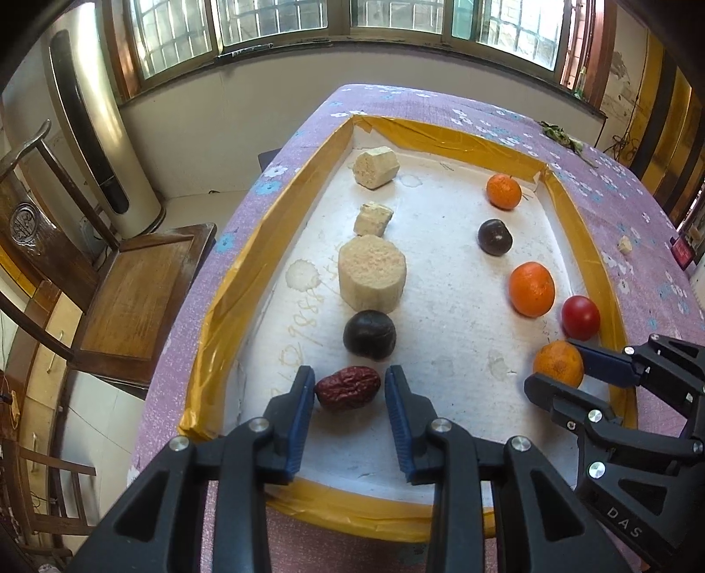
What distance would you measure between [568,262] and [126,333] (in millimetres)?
747

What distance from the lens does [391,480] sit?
0.105 meters

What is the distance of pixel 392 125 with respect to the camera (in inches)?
9.47

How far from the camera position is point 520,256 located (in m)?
0.184

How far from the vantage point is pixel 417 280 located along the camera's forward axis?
0.168 meters

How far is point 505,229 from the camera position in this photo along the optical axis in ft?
0.559

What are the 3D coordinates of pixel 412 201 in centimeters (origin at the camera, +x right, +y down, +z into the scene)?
(5.4, -8.7, 21.4)

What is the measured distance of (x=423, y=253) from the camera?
181mm

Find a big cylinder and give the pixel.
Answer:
(371, 272)

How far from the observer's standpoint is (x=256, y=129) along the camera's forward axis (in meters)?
1.135

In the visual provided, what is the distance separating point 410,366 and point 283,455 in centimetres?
8.6

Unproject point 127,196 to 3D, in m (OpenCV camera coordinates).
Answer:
(-1.298, -0.631, 1.103)

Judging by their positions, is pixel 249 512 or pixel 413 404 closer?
pixel 249 512

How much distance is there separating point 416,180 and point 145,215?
1756 millimetres

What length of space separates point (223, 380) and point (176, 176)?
188.2 centimetres

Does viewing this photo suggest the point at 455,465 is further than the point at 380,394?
No

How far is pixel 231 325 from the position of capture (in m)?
0.119

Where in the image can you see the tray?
[273, 229]

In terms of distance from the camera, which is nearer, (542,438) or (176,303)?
(542,438)
